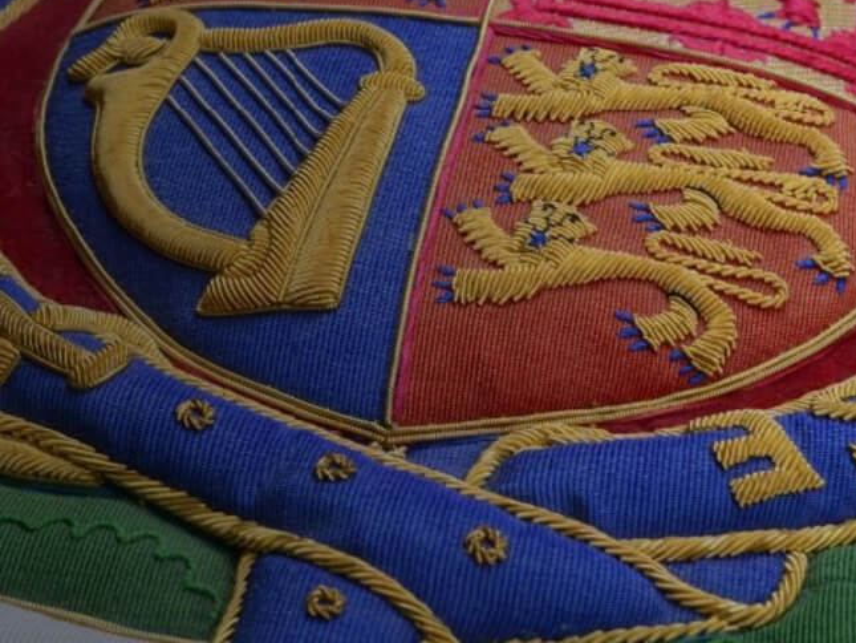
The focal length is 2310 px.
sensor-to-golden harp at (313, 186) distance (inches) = 17.0
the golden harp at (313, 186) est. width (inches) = 2.4
